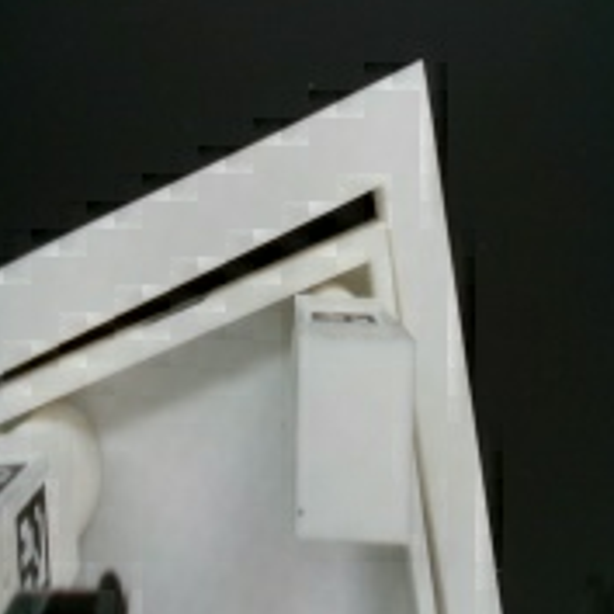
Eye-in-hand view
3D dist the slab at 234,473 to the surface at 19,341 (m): 0.086
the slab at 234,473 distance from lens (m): 0.231
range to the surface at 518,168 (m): 0.229
